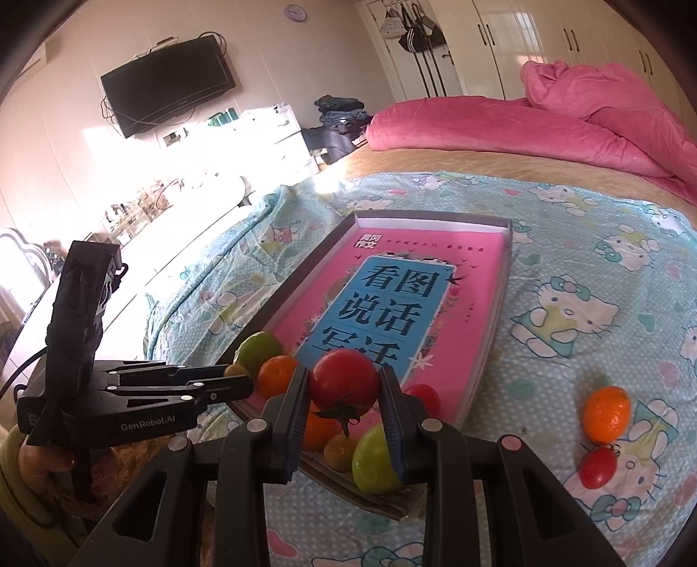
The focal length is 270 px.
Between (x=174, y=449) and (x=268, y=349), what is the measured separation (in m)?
0.175

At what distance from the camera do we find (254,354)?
228 millimetres

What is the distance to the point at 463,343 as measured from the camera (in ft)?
0.671

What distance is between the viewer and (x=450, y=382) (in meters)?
0.187

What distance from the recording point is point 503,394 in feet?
0.550

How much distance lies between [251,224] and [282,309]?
14.06 inches

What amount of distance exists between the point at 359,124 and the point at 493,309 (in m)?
2.100

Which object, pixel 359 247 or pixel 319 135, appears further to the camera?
pixel 319 135

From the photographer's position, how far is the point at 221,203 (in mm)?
1134

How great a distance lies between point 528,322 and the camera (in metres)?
0.198

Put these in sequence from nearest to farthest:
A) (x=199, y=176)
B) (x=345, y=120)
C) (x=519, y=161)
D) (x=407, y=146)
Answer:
(x=519, y=161), (x=407, y=146), (x=199, y=176), (x=345, y=120)

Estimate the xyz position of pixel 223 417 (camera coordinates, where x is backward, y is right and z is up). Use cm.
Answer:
(-23.7, -12.5, -11.5)

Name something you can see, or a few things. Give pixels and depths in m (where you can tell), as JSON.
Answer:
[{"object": "red tomato", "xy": [344, 384], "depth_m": 0.104}, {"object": "wall-mounted television", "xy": [168, 85]}]

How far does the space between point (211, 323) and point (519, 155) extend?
2.323ft

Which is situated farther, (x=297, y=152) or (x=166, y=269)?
(x=297, y=152)

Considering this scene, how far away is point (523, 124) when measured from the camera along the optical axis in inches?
17.54

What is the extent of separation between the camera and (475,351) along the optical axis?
0.644 feet

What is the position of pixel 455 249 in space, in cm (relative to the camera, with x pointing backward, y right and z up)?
(-28.6, 12.6, 6.4)
